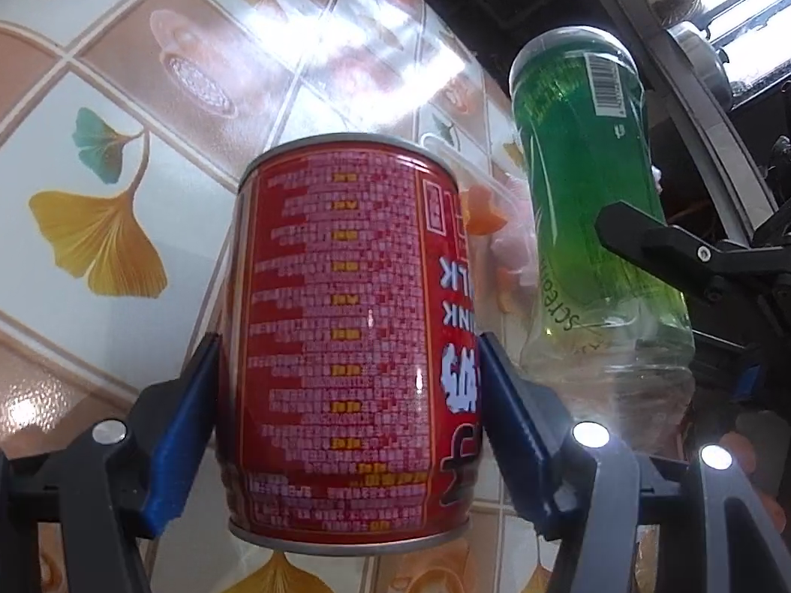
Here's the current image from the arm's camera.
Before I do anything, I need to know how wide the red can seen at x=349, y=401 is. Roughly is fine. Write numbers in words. Six centimetres
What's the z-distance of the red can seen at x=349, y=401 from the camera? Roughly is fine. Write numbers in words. Nine centimetres
